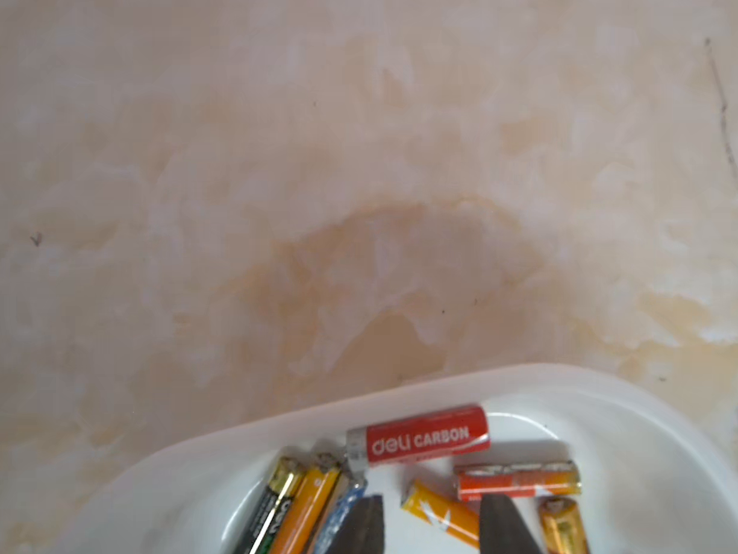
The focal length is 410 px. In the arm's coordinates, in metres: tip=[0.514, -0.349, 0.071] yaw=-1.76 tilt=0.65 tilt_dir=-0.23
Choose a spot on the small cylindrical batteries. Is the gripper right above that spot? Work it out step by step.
Small cylindrical batteries: at (420, 437)
Where the gripper would land: (423, 463)
Error right in the image ≈ -0.002 m
Error up in the image ≈ 0.010 m
Image right, in the arm's axes = (cos(yaw), sin(yaw)) = (cos(-1.76), sin(-1.76)) = (-0.188, -0.982)
Image up, in the arm's axes = (-sin(yaw), cos(yaw)) = (0.982, -0.188)
Move = error right × image right + error up × image up = -0.002 × (-0.188, -0.982) + 0.010 × (0.982, -0.188) = (0.010, 0.000) m
New position = tip + move = (0.514, -0.349) + (0.010, 0.000) = (0.524, -0.349) m
Distance to move = √(0.010² + 0.000²) = 0.010 m
Lined up (within 0.02 m)? 0.010 < 0.02, so yes
